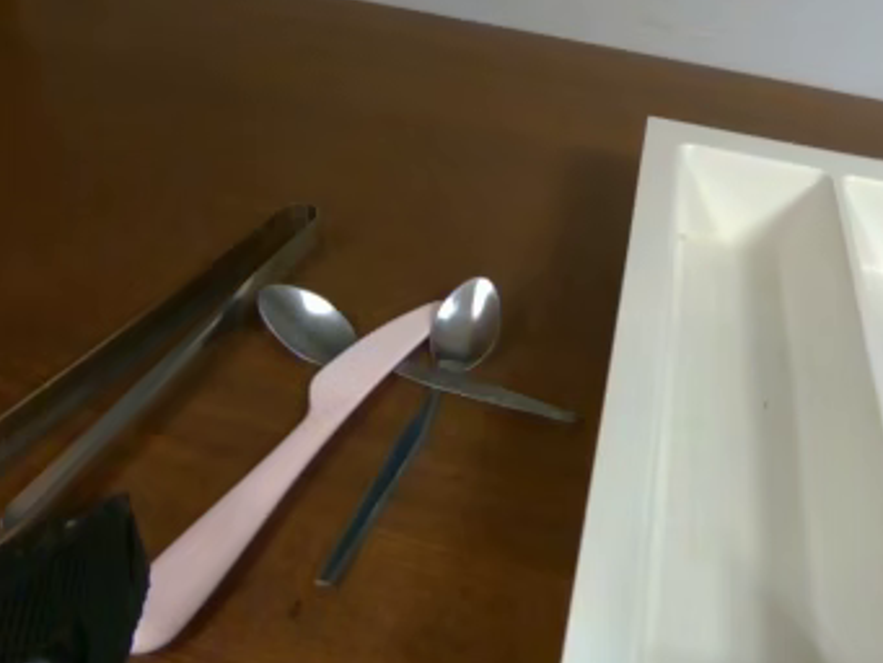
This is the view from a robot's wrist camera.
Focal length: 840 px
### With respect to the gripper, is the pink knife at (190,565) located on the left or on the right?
Left, that's it.

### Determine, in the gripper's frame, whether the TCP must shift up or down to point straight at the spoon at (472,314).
Shift down.

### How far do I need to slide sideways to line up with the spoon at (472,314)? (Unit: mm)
Looks like 29 millimeters to the left.

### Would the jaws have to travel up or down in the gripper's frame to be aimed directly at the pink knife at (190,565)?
Move the gripper down.

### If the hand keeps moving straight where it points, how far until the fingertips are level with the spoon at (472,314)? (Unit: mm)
About 212 millimeters along the axis.

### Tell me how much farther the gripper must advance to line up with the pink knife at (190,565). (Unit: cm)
Around 11.1 centimeters forward.

